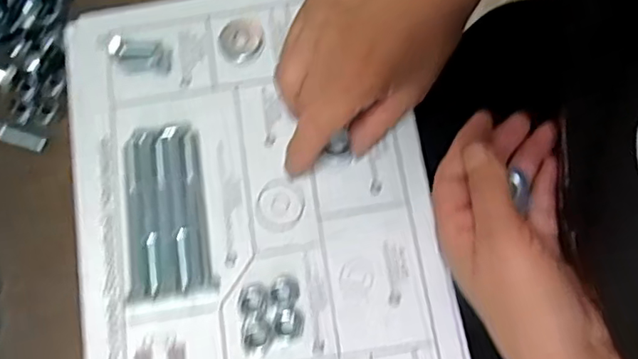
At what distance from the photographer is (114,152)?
1.260ft

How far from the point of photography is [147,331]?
349mm

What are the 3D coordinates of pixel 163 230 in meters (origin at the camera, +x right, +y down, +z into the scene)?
(-0.098, 0.032, 0.356)

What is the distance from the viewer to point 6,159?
39.0cm

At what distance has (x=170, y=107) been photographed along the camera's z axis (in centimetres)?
39.3

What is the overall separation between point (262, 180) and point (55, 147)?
5.92 inches

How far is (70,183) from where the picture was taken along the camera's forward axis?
393 mm

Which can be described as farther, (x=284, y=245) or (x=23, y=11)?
(x=23, y=11)

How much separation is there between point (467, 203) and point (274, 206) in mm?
125

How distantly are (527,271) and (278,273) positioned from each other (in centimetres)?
15.7

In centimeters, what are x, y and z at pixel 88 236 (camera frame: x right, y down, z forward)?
(-15.2, 3.7, 37.4)

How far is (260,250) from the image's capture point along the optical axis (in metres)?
0.360

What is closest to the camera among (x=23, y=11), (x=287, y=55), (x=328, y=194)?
(x=287, y=55)

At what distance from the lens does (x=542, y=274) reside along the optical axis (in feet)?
0.832

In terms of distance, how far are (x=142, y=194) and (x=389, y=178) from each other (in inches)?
6.27

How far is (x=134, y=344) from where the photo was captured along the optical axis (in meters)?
0.347

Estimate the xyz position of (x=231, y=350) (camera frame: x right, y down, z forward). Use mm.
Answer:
(-53, 104, 344)

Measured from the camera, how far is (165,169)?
36.6 cm

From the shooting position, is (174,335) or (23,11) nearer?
(174,335)

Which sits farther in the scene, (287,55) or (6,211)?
(6,211)

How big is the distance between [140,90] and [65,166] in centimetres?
7.5

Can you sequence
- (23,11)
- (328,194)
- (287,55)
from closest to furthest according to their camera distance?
(287,55), (328,194), (23,11)
